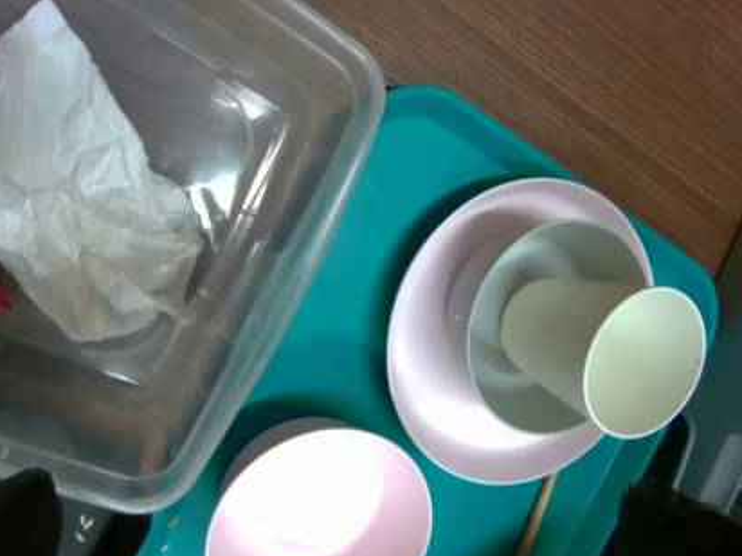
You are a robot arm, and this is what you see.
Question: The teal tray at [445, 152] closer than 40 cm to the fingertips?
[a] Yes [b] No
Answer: a

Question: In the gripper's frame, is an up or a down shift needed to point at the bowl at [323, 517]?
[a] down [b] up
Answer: a

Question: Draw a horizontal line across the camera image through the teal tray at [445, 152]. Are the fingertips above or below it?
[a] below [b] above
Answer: a

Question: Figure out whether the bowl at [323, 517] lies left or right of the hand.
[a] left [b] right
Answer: a

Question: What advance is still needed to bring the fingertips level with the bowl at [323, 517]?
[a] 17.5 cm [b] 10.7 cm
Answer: a

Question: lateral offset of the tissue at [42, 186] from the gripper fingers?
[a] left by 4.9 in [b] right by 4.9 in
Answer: a

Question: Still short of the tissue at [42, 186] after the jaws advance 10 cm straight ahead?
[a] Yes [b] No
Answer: a

